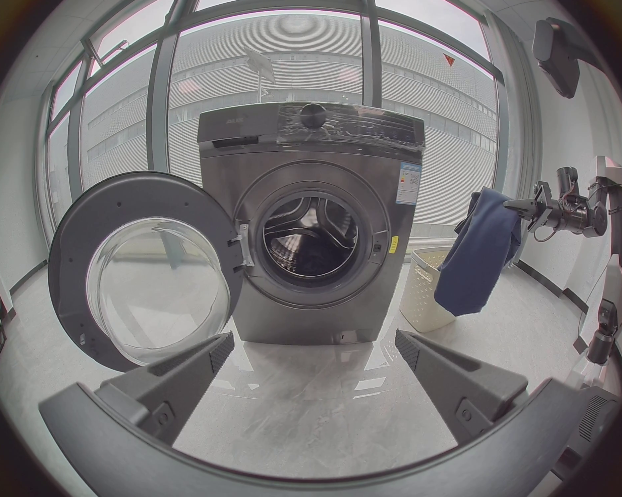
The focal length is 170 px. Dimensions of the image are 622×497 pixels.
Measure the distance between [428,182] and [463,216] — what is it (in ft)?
1.88

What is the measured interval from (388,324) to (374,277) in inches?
16.79

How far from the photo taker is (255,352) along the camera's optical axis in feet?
2.06

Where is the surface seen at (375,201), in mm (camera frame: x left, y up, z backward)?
(-170, 124, -424)

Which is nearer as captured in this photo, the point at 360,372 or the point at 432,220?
the point at 360,372

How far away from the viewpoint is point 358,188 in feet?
1.35

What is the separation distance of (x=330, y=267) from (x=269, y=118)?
0.50m

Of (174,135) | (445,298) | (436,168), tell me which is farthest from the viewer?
(436,168)

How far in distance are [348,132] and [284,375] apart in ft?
2.59

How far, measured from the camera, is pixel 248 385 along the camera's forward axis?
1.621 ft

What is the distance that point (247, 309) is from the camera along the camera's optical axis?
57.1 cm

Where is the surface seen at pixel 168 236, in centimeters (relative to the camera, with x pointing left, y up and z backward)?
(26.8, 2.2, -26.4)

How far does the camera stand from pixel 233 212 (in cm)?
42.9

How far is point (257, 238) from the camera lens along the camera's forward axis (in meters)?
0.46

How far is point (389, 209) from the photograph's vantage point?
1.411 feet

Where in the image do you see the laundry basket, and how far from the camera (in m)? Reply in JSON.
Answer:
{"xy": [423, 286], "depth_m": 0.662}

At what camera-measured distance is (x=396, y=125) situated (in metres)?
0.34
